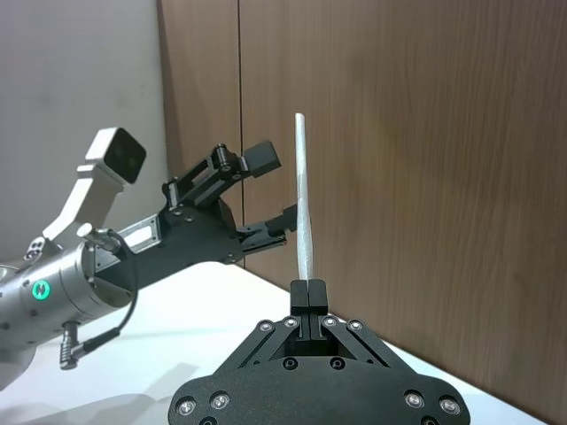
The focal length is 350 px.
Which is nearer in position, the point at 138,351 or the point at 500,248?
the point at 500,248

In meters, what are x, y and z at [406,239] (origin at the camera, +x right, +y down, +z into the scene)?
(0.143, 0.032, 0.410)

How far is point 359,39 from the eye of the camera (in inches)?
16.24

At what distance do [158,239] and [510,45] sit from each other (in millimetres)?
330

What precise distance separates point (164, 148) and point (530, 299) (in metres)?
0.83

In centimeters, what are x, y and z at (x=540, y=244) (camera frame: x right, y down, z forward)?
(22.6, 2.9, 30.5)

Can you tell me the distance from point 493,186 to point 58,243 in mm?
381

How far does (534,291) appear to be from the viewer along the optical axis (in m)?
0.32

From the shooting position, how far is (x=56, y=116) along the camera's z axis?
2.410ft

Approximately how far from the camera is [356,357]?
119mm

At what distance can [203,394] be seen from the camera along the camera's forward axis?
0.309 feet

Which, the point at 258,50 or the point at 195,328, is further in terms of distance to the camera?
the point at 258,50

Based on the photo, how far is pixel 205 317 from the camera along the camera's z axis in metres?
0.52

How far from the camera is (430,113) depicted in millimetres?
362

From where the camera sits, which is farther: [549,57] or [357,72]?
[357,72]

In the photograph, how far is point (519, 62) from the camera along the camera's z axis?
0.964 feet

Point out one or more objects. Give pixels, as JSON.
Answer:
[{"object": "straw", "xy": [303, 186]}]

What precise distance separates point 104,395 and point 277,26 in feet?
1.73
